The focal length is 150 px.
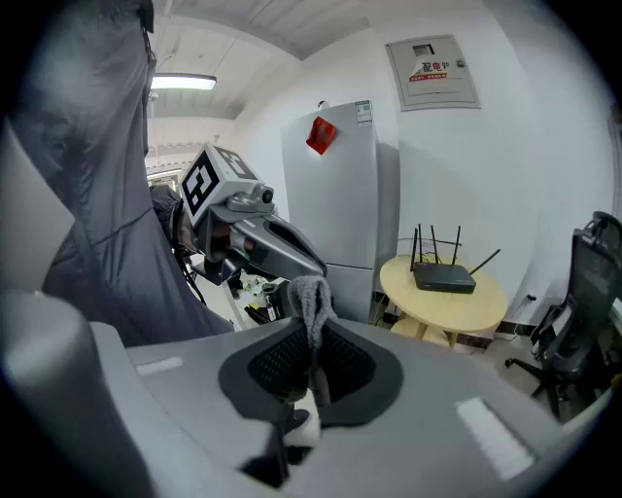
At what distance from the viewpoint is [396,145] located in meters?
0.853

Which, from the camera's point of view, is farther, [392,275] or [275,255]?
[392,275]

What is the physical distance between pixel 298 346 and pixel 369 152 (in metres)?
0.716

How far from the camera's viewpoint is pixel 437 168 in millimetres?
596

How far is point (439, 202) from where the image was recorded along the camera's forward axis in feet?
2.127

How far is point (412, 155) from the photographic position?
0.662 meters

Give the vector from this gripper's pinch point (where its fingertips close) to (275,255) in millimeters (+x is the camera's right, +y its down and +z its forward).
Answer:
(-28, -45, 28)

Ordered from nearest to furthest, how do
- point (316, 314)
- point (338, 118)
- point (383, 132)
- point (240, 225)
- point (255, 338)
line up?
1. point (255, 338)
2. point (316, 314)
3. point (240, 225)
4. point (338, 118)
5. point (383, 132)

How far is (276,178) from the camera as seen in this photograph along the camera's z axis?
1.890m

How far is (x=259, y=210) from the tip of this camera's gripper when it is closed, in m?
0.126

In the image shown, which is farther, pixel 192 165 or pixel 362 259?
pixel 362 259

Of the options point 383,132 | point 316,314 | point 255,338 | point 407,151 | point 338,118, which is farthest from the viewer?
point 383,132

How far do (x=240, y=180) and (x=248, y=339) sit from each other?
13.2 cm

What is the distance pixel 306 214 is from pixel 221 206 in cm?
71.8

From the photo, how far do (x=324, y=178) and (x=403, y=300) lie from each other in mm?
643

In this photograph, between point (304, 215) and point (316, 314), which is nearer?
point (316, 314)

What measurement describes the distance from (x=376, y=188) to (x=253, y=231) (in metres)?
0.623

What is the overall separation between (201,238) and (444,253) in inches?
41.17

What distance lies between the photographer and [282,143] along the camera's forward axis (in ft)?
2.433

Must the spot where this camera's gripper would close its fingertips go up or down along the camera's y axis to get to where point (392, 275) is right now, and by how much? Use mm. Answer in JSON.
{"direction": "down", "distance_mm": 75}

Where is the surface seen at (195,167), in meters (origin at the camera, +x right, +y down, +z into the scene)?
(-0.117, -0.080, 0.114)

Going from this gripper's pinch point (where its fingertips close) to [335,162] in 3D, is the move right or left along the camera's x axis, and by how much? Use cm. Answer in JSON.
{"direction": "right", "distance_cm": 11.8}

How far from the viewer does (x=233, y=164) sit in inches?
5.17

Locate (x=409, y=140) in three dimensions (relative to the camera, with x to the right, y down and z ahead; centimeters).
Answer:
(55.9, -61.4, 64.1)

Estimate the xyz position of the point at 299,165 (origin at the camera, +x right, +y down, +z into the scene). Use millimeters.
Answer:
(-69, -443, 737)

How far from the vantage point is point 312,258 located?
14.9cm

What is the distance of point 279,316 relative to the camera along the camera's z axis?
711 mm
